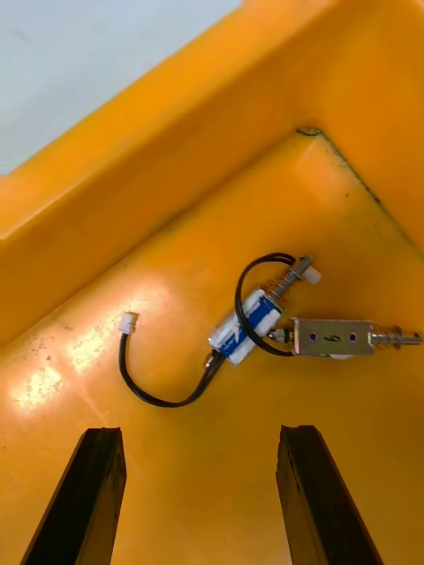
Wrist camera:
[request] What's the depth of pixel [41, 181] in this frame?
[reply] 88 mm
[request] From the camera, how far is pixel [18, 239]?
[reply] 90 mm
[request] Depth reading at pixel [399, 297]?
[reply] 148 mm
[request] Quick check: how far is pixel [45, 407] from pixel [25, 29]?
[reply] 181 mm
